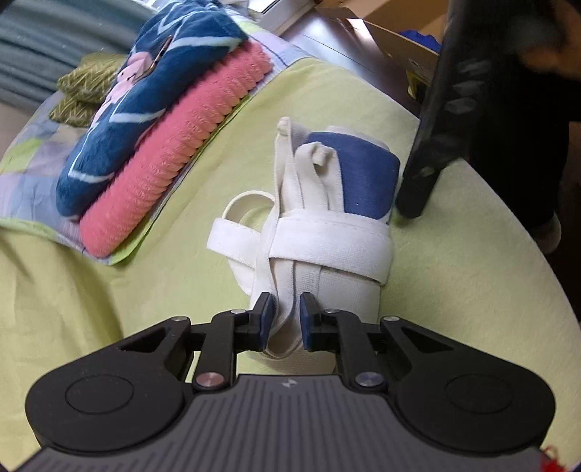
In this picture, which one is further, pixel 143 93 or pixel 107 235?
pixel 107 235

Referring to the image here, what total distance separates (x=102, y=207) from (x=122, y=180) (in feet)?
0.240

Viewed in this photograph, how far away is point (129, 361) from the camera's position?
0.061 metres

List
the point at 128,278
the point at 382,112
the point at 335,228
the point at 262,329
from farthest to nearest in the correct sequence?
1. the point at 128,278
2. the point at 382,112
3. the point at 335,228
4. the point at 262,329

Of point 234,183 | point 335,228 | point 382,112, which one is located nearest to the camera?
point 335,228

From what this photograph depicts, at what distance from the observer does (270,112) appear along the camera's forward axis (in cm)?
31.9

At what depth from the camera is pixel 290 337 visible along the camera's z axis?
0.134 meters

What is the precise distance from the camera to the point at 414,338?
0.083m

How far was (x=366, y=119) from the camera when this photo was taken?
0.777 feet

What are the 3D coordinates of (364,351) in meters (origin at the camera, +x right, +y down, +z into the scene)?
(0.021, 0.034, 0.074)

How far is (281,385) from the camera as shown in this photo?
0.060 metres

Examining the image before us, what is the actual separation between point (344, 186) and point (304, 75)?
0.797 ft

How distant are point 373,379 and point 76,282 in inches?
20.76

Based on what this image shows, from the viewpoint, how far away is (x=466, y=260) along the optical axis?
153mm

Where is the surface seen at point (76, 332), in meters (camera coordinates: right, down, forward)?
(-0.359, 0.158, 0.323)

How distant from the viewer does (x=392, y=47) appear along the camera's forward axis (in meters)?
0.416

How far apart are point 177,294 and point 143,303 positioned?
111 millimetres

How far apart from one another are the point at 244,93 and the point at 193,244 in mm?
220

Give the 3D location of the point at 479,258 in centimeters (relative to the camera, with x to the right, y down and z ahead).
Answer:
(12.3, 1.4, 14.8)

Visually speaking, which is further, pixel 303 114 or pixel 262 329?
pixel 303 114

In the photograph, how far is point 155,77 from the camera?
287mm
